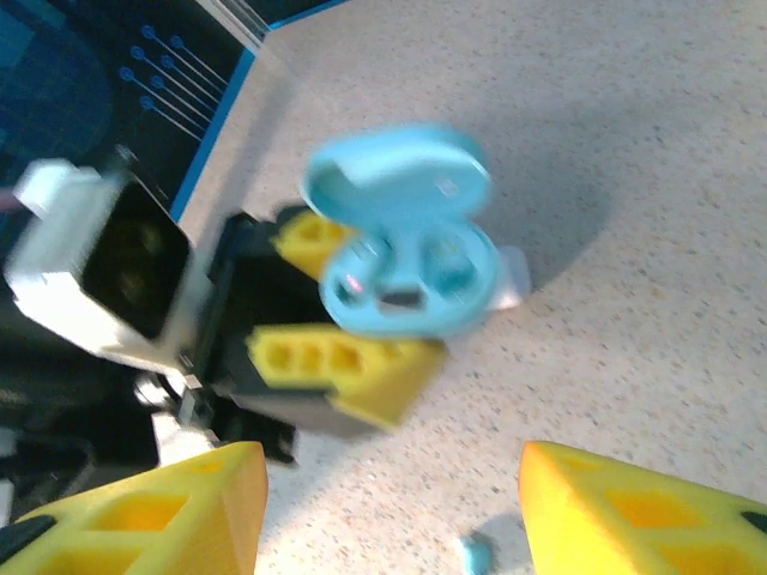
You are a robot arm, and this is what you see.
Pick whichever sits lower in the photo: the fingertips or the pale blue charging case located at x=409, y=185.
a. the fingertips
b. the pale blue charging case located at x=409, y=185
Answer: a
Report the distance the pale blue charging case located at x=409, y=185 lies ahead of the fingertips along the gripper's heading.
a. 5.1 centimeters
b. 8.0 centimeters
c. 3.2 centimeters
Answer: b
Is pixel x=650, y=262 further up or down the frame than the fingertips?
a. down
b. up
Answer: b
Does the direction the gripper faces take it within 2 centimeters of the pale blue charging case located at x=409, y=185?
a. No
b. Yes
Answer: a
